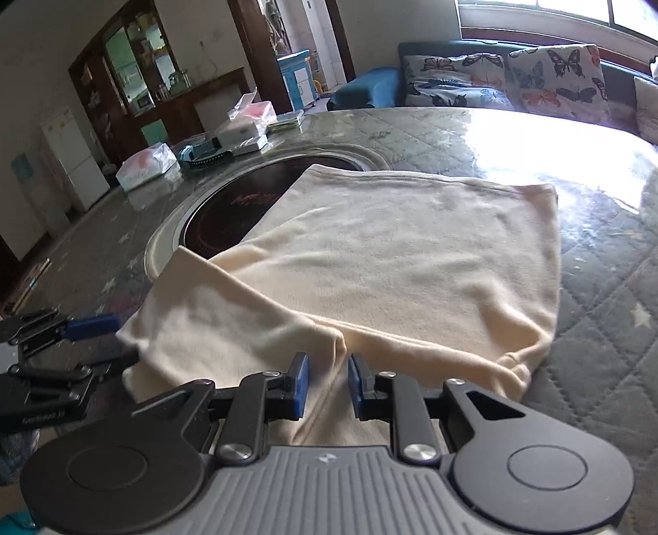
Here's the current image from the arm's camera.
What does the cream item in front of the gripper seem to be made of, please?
Soft fabric, possibly fleece

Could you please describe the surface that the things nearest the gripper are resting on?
They are on a round table with a shiny, grey, quilted-looking cover and a dark circular centre.

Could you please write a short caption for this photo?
A robotic gripper faces a partly folded cream cloth on a round table in a living space.

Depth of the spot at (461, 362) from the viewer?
124 millimetres

